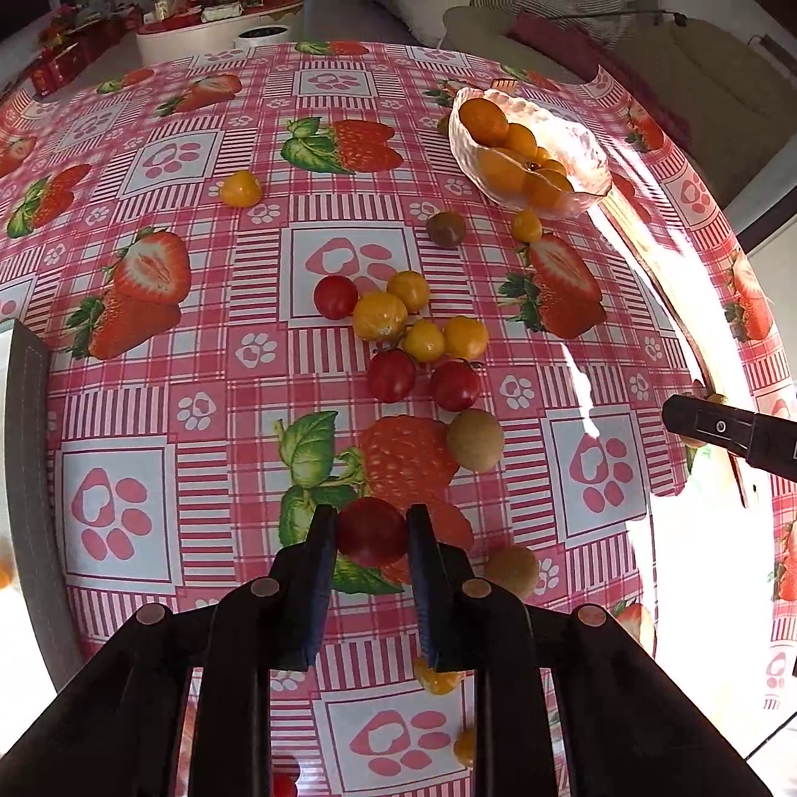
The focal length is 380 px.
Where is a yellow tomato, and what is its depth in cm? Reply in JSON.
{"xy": [380, 314], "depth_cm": 16.3}
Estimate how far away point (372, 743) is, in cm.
13.0
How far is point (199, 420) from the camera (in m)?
0.161
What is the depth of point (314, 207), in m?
0.201
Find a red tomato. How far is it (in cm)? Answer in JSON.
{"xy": [373, 537], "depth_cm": 10.7}
